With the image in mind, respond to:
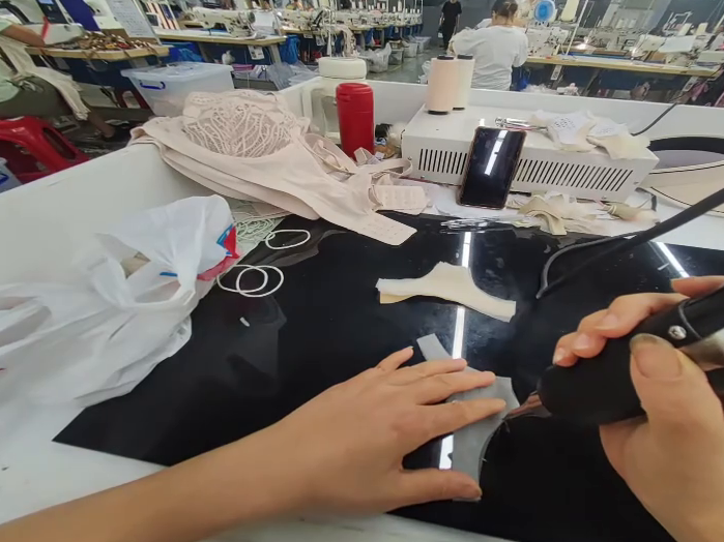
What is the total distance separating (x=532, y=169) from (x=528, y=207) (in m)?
0.085

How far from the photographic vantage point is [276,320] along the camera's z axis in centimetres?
45.3

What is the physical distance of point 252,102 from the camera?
1.227ft

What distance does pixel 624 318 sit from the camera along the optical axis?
13.0cm

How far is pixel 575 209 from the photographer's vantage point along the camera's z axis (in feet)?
1.412

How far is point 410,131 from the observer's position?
1.617 ft

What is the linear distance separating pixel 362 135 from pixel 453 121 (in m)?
0.170

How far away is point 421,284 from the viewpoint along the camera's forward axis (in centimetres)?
34.6

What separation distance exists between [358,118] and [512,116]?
0.922 feet

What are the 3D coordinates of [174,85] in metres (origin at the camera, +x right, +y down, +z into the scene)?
(-1.017, -1.362, 1.808)

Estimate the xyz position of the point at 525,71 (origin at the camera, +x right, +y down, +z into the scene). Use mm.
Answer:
(1364, -2212, 2312)

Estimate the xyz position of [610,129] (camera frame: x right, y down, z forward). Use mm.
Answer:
(379, -285, 417)

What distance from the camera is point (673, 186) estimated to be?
0.483 metres

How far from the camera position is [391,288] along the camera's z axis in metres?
0.343

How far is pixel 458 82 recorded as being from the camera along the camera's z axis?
522 mm

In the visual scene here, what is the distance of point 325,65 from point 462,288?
63.7 centimetres

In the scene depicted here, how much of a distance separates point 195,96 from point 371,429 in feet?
1.565

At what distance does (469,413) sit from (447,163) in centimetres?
47.7
